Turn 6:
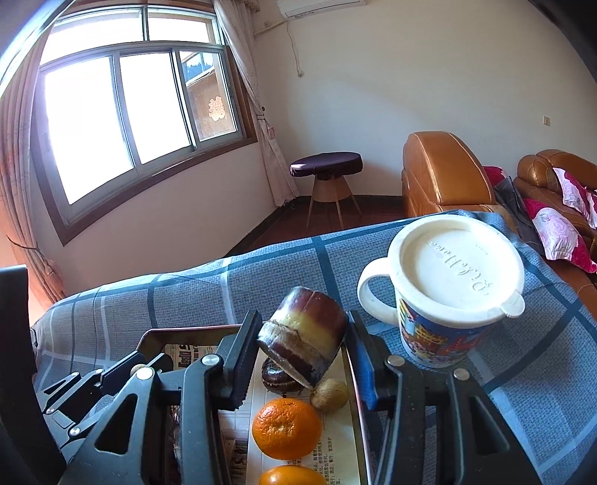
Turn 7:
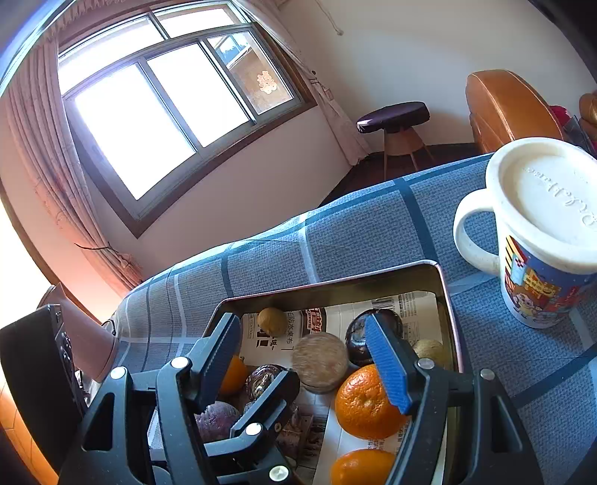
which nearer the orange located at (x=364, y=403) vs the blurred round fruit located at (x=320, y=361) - the orange
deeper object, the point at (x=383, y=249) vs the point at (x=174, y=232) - the point at (x=174, y=232)
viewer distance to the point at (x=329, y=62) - 162 cm
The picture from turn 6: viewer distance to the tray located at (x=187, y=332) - 19 cm
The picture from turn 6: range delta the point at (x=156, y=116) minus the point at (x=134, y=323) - 89 cm
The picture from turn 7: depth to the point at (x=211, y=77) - 121 cm
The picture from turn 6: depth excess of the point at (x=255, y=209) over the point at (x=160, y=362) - 193 cm
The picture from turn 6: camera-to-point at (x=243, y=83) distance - 163 cm
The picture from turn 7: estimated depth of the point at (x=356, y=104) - 187 cm
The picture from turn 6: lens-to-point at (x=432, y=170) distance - 82 cm
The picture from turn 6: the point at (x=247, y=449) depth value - 13 cm
